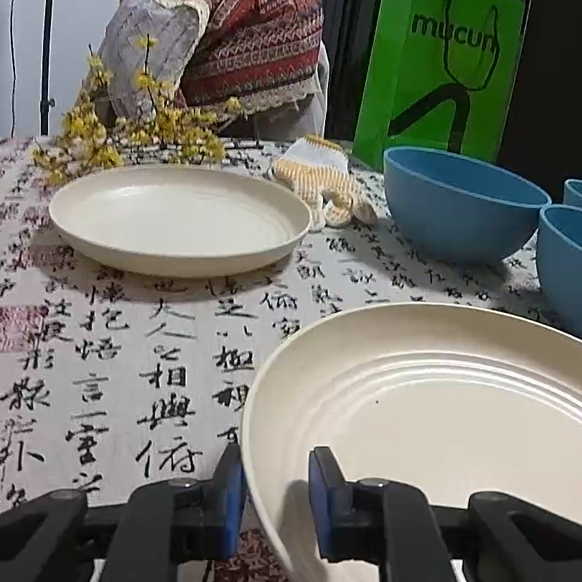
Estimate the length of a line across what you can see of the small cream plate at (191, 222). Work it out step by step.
Physical span ≈ 19.6 cm
Opposite edges: (50, 213), (307, 228)
Span in the image = √((307 − 50)² + (228 − 213)²) = 257 px
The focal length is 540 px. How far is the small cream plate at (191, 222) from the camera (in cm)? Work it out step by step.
Depth = focal length × physical span / span in the image = 540 × 19.6 / 257 = 41.2 cm
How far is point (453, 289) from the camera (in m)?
0.394
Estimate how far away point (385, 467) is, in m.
0.192
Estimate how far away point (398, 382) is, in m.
0.229
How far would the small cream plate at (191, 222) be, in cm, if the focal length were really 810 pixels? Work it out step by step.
Depth = focal length × physical span / span in the image = 810 × 19.6 / 257 = 61.8 cm
